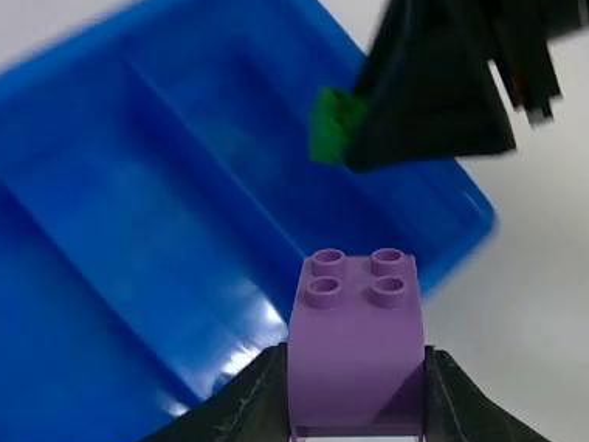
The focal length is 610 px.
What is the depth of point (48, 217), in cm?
32.1
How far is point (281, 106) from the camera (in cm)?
38.1
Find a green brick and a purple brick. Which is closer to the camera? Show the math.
Green brick: at (334, 126), depth ≈ 27.7 cm
Purple brick: at (360, 340), depth ≈ 13.9 cm
Compare the depths: 13.9 < 27.7
Closer to the camera: purple brick
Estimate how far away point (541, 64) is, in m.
0.224
